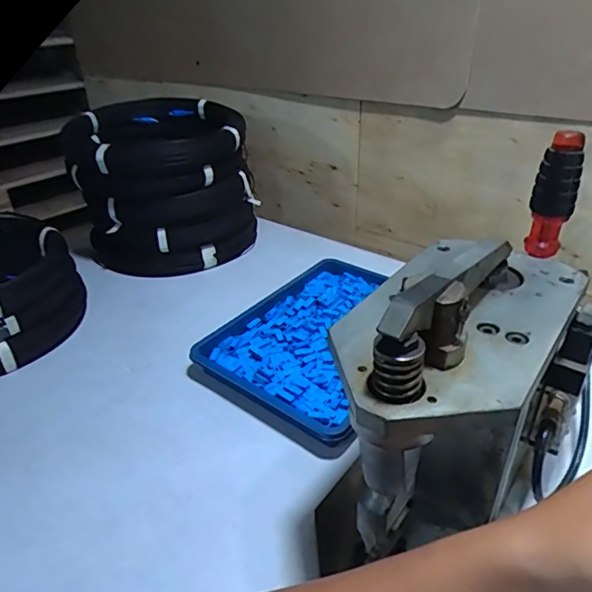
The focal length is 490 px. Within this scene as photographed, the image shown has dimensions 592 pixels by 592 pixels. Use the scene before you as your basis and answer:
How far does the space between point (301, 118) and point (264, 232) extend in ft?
0.830

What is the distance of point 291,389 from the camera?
58.9 cm

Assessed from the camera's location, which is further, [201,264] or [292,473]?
[201,264]

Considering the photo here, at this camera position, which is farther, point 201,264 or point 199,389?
point 201,264

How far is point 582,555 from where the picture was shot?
0.221 meters

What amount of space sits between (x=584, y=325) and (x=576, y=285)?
35mm

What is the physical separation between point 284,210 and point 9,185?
0.737m

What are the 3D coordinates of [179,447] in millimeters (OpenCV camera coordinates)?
(-129, 168, 544)

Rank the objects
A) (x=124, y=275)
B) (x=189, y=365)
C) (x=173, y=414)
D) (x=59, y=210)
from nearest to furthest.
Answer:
(x=173, y=414) → (x=189, y=365) → (x=124, y=275) → (x=59, y=210)

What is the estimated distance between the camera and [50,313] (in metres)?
0.661

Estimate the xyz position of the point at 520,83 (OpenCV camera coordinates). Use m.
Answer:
(0.354, -0.336, 0.775)

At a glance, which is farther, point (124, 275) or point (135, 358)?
point (124, 275)

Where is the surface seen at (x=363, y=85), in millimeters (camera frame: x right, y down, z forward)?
(123, -386, 898)

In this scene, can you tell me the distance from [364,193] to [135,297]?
49.2cm

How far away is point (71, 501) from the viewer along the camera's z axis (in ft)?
1.562

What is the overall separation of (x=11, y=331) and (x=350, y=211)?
664mm

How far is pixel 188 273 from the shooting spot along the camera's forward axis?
86.3 centimetres

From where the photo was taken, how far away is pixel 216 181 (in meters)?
0.810

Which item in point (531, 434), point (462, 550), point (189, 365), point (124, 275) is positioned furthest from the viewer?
point (124, 275)

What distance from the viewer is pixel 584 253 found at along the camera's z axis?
79.3 centimetres

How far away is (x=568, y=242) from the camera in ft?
2.621

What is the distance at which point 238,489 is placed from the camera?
1.620ft

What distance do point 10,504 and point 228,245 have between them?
534 millimetres
